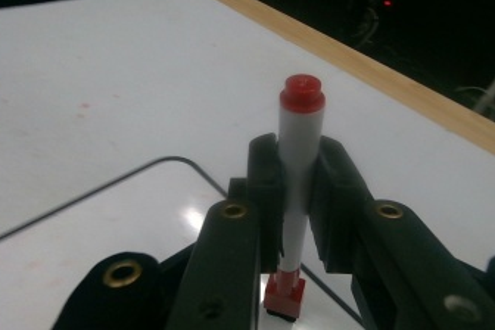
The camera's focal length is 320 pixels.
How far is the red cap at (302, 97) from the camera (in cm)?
8.0
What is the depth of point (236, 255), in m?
0.059
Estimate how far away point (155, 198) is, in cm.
18.6
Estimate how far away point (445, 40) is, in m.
1.504
